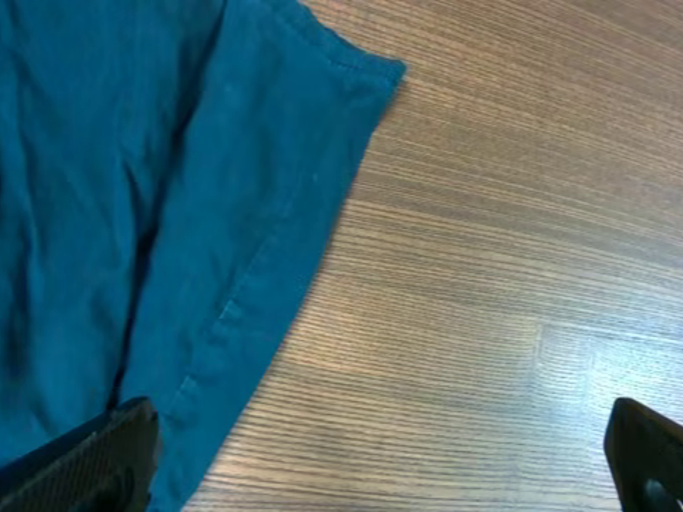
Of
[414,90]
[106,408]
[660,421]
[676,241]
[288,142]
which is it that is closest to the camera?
[660,421]

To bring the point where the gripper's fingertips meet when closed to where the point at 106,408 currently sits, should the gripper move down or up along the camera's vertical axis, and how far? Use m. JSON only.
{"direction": "down", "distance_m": 0.024}

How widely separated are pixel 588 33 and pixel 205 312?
25.7cm

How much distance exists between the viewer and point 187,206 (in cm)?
19.8

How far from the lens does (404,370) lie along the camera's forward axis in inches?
8.72

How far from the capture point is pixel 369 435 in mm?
216

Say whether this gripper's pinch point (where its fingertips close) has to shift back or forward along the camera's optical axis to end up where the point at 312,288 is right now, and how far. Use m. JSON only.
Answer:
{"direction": "forward", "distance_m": 0.120}

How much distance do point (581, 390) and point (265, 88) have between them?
224mm

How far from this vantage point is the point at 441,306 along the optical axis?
0.745 feet

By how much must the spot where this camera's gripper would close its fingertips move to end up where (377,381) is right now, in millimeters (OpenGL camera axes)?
(9, -26, -124)

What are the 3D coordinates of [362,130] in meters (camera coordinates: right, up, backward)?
(0.010, 0.059, -0.217)

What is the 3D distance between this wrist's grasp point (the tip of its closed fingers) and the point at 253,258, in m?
0.123

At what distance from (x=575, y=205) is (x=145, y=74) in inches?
8.61

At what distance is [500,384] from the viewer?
0.231 m

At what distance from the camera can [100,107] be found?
7.38 inches

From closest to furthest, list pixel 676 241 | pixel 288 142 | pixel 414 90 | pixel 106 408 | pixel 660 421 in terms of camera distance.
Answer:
1. pixel 660 421
2. pixel 106 408
3. pixel 288 142
4. pixel 414 90
5. pixel 676 241

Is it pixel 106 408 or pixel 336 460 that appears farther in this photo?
pixel 336 460

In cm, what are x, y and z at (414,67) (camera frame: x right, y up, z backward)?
(3.7, 9.6, -23.2)

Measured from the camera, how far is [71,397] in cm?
17.5

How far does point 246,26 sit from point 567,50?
17.5cm

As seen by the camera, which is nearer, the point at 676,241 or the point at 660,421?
the point at 660,421

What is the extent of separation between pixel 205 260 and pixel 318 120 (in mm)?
80

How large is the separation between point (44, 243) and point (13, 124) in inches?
1.79

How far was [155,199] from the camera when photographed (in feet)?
0.636

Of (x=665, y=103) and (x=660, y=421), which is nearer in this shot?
(x=660, y=421)

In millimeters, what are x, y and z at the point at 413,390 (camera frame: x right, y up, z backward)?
(35, -65, -222)

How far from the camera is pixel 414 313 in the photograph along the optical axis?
22.4 cm
